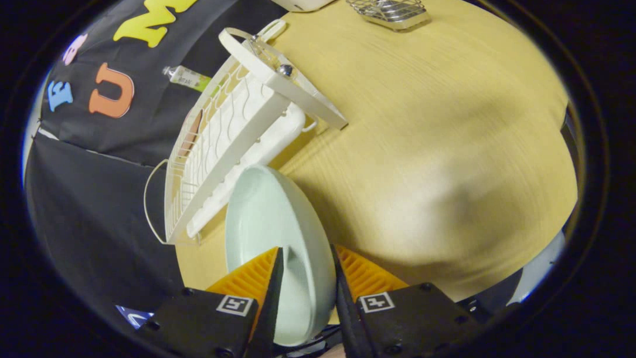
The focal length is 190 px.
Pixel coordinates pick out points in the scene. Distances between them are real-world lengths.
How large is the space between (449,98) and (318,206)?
148 mm

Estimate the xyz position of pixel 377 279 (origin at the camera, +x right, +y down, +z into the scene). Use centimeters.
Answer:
(3.4, 6.4, 8.7)

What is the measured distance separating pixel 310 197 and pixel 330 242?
0.158ft

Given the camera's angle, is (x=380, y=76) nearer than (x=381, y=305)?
No

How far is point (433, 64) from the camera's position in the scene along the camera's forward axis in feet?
0.366

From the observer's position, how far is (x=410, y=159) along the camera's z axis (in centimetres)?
11.8

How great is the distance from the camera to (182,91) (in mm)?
571

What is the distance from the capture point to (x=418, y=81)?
0.120 m

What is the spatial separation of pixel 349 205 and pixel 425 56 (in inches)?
6.91

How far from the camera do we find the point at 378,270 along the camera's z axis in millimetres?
96

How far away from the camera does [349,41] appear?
18.4 centimetres

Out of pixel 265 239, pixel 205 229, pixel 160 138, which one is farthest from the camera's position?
pixel 160 138

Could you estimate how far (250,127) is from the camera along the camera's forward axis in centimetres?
12.6

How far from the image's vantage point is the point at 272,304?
2.89 inches

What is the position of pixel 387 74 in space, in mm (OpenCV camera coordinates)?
(67, -109, 140)

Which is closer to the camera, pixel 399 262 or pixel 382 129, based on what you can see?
pixel 399 262

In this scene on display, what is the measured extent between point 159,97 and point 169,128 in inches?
8.43

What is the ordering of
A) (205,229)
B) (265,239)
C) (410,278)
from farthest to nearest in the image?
(205,229)
(265,239)
(410,278)

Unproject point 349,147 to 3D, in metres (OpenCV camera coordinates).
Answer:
(0.026, -0.030, 0.152)

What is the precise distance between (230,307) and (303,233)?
0.059 m

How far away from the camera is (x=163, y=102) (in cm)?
56.3

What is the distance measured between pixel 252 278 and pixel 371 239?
8.3cm

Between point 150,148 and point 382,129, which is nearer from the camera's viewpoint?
point 382,129
